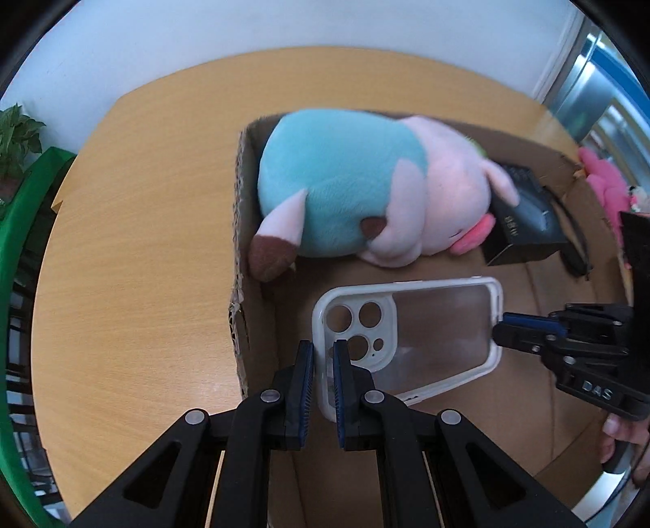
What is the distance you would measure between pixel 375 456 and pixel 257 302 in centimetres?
12.4

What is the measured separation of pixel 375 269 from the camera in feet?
0.57

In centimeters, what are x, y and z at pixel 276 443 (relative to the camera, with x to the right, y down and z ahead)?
(-1.5, 4.9, 6.3)

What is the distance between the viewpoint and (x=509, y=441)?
13.3 centimetres

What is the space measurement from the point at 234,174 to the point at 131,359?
189 millimetres

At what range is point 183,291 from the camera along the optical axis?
0.557 ft

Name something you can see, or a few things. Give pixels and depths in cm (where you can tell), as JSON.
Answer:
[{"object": "pink plush toy", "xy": [601, 183]}, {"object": "orange wooden table", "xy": [134, 252], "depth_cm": 17.9}, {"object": "open cardboard box", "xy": [244, 333]}, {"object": "black charger box", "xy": [524, 219], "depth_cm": 15.3}]

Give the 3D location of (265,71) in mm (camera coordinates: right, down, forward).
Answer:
(-105, -365, 309)

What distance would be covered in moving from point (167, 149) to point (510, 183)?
0.34 meters

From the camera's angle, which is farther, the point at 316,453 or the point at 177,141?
the point at 177,141

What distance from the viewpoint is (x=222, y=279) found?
0.17 meters

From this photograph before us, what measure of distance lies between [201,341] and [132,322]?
0.232 ft

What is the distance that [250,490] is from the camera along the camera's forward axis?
1.52 inches

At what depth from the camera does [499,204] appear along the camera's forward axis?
0.518ft

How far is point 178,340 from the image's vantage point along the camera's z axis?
15.7 cm

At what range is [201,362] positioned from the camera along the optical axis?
0.503ft

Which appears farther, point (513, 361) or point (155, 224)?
point (155, 224)

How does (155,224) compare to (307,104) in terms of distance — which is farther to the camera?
(307,104)
